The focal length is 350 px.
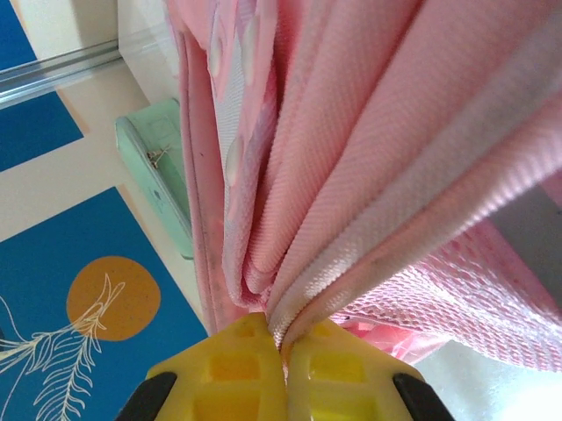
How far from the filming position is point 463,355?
281 mm

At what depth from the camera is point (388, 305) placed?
0.337ft

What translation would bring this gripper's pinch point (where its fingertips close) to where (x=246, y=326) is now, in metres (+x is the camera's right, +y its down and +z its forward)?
(-0.009, -0.006, -0.011)

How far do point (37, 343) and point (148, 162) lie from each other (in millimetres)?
404

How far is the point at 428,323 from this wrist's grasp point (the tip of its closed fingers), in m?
0.043

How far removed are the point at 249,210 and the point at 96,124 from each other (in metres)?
0.702

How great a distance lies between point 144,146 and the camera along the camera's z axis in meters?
0.483

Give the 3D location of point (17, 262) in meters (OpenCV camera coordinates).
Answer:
(-0.460, 0.095, 0.600)

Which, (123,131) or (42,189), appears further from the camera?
(42,189)

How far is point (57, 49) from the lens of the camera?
0.606 m

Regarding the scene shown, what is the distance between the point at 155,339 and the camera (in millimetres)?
678

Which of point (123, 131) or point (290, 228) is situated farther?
point (123, 131)

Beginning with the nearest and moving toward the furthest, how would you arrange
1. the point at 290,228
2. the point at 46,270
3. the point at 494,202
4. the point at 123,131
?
1. the point at 494,202
2. the point at 290,228
3. the point at 123,131
4. the point at 46,270

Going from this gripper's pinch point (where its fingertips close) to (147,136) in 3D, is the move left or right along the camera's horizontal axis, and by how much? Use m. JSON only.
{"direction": "left", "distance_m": 0.188}

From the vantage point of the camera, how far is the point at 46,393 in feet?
1.958

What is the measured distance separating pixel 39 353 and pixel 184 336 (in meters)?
0.250

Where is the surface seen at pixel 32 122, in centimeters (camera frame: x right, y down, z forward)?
(-45.3, -16.0, 62.9)

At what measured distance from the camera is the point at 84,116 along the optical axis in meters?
0.665

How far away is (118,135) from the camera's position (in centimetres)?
53.5

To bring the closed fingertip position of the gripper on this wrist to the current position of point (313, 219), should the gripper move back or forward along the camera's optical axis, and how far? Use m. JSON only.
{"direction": "back", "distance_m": 0.023}

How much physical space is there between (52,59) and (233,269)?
0.724 metres

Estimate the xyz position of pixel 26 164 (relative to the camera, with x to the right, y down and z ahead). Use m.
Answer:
(-0.457, -0.081, 0.619)

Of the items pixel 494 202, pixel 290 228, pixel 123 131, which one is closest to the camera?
pixel 494 202

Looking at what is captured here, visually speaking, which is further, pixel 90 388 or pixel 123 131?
pixel 90 388

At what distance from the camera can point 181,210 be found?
1.629 ft

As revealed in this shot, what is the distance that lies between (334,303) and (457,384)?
12.47 inches
